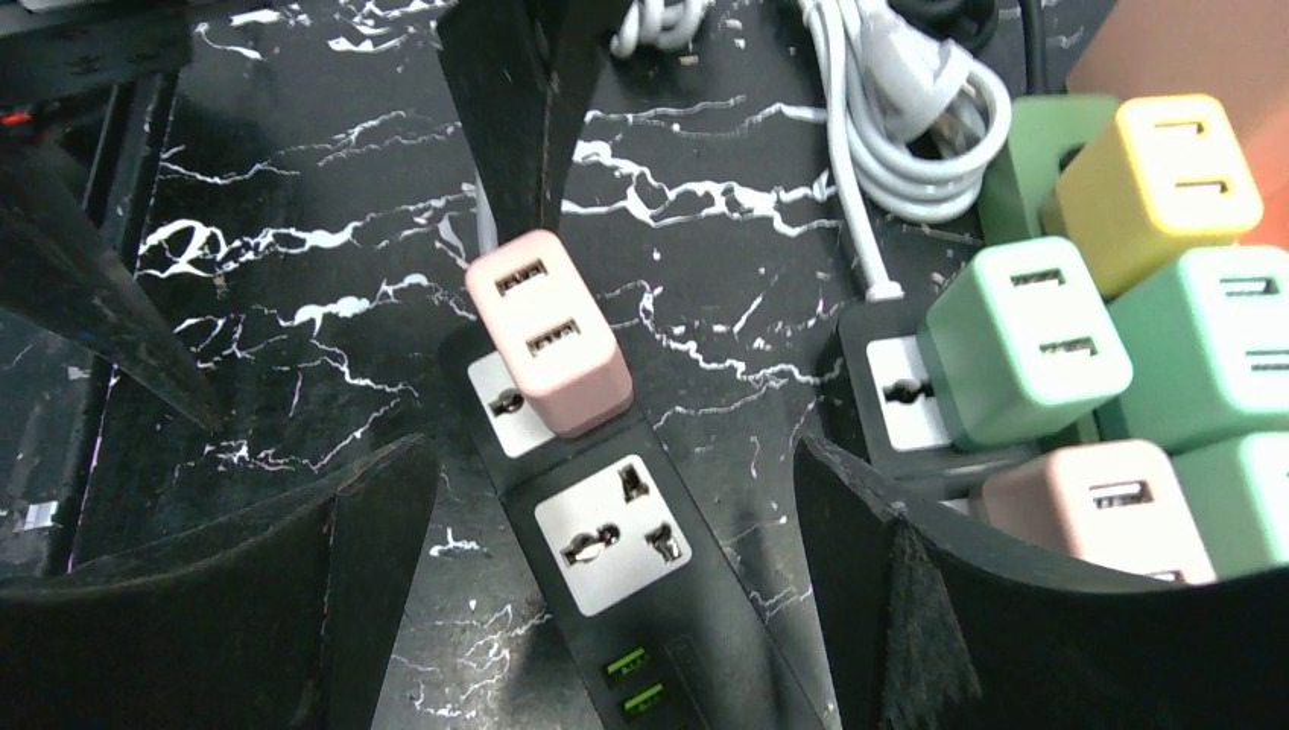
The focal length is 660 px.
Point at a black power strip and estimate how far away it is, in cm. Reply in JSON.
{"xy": [678, 657], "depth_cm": 16.9}
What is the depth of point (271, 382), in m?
0.239
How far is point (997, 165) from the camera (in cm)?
23.0
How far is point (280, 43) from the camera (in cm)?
30.3
